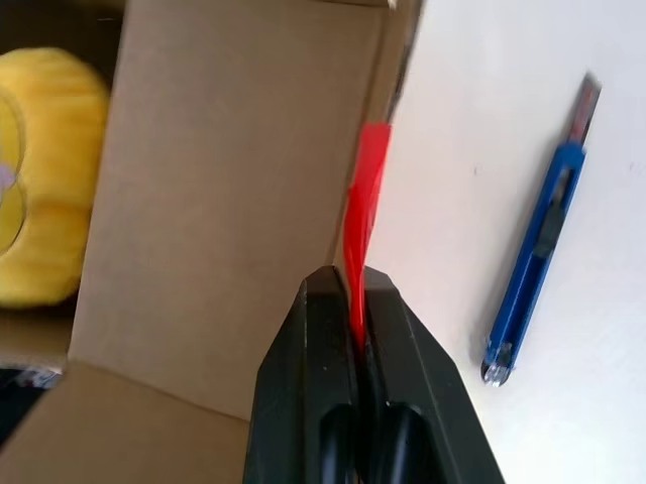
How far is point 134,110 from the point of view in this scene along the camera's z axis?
0.14m

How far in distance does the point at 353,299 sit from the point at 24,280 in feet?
0.50

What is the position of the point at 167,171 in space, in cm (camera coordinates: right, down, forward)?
(-5.4, -2.4, 14.4)

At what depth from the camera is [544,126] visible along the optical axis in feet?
0.63

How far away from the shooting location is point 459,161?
0.641 feet

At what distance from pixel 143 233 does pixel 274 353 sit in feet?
0.33

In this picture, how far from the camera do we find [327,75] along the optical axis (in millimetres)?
133

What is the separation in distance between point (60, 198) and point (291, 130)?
0.10m

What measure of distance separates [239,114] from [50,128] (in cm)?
7.9

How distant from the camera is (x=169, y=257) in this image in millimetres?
145

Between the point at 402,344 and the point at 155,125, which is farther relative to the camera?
the point at 155,125

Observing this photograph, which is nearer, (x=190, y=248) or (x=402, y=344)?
(x=402, y=344)

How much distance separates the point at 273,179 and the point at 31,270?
10.7 centimetres

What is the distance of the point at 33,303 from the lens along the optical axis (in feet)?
0.53

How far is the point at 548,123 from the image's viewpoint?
0.19 m

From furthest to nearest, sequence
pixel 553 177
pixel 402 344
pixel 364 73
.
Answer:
pixel 553 177, pixel 364 73, pixel 402 344

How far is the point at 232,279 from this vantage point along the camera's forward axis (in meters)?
0.14

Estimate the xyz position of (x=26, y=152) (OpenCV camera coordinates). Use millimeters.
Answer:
(-112, -34, 153)

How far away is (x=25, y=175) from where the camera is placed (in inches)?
6.05

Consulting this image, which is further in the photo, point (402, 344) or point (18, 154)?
point (18, 154)

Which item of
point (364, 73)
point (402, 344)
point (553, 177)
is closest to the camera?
point (402, 344)

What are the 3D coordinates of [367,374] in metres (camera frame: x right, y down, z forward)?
(0.008, 0.021, 0.062)

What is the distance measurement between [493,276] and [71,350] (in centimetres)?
18.9
